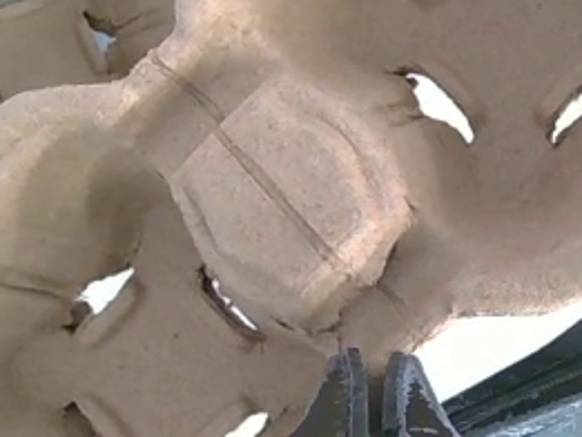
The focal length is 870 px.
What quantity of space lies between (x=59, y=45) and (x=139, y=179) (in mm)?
148

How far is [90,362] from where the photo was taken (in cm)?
16.1

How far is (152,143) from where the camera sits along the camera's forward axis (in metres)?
0.150

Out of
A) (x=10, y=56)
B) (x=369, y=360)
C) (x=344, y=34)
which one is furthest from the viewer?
(x=10, y=56)

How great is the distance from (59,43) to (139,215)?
147mm

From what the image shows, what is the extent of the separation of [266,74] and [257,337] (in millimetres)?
45

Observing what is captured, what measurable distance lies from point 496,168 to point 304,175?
0.039 meters

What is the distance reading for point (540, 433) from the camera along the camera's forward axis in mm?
151

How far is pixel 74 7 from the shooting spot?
0.292 meters

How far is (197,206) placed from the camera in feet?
0.469

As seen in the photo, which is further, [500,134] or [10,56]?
[10,56]

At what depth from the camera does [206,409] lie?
0.155m

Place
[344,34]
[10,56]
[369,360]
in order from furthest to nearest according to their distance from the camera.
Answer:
[10,56], [344,34], [369,360]

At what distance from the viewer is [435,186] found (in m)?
0.148

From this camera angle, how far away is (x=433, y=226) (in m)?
0.143

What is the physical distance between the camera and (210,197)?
14.2cm

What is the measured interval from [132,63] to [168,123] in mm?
155

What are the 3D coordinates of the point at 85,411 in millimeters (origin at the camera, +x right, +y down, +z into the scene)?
(-37, 35, 161)

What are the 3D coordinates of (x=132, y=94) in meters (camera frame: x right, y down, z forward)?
(-0.025, -0.020, 0.148)

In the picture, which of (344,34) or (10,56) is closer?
(344,34)

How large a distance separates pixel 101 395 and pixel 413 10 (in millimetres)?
90

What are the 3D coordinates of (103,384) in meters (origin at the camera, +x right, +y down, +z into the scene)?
(-0.034, 0.030, 0.160)

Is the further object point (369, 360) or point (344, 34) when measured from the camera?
point (344, 34)
